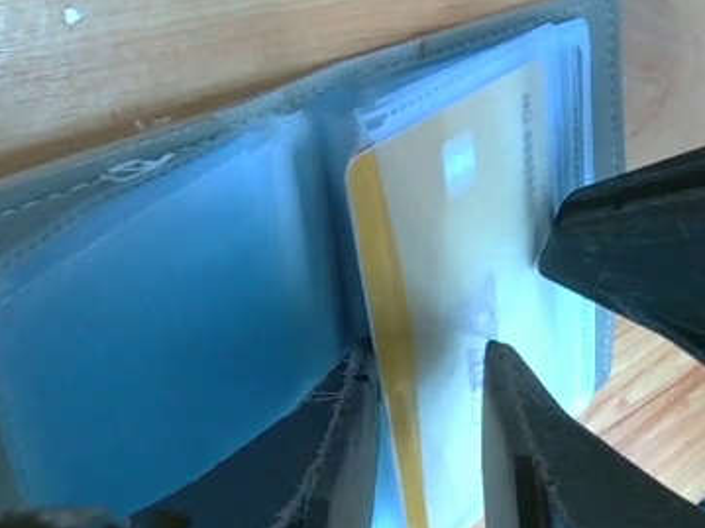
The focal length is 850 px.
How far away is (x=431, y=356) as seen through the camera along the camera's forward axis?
0.503 feet

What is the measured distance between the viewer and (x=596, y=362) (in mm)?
206

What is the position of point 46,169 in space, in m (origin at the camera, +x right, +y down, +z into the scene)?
(-0.039, -0.012, 0.115)

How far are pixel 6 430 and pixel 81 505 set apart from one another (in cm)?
1.6

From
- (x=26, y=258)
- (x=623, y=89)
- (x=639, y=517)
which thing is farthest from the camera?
(x=623, y=89)

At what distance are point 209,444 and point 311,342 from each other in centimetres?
2.3

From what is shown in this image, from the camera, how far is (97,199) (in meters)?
0.116

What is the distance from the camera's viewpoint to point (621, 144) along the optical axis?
0.196 meters

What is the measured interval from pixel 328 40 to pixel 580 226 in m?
0.059

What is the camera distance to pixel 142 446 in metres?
0.126

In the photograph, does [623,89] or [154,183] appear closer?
[154,183]

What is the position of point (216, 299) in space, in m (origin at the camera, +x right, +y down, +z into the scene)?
(-0.019, 0.005, 0.127)

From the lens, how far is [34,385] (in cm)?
11.3

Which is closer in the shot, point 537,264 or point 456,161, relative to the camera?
point 456,161

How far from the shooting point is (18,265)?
0.361 ft

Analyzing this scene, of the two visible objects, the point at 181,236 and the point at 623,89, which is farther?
the point at 623,89

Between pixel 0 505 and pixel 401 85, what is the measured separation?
85mm

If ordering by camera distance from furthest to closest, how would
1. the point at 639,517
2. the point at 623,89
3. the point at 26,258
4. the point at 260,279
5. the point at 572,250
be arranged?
1. the point at 623,89
2. the point at 572,250
3. the point at 260,279
4. the point at 26,258
5. the point at 639,517

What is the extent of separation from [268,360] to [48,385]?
3.4 cm

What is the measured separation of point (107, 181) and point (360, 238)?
0.039 meters

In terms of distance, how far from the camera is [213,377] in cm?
13.1

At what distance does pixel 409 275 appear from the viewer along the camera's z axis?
0.144 metres

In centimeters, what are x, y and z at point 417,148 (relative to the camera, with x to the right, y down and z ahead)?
(1.1, -1.9, 13.9)
